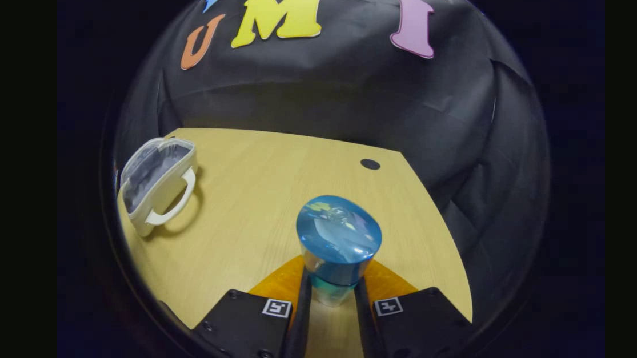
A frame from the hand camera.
* **farther from viewpoint the blue cap at x=337, y=242 vs the surface at x=431, y=232:** The surface at x=431, y=232
* **distance from camera to the surface at x=235, y=226:** 25.6 cm
* **depth at the surface at x=332, y=322:** 14.3 cm
* **real distance the surface at x=324, y=259 to the blue cap at x=337, y=242:** 1.0 cm
* **measured distance the surface at x=431, y=232 to the surface at x=397, y=55:** 54.5 cm
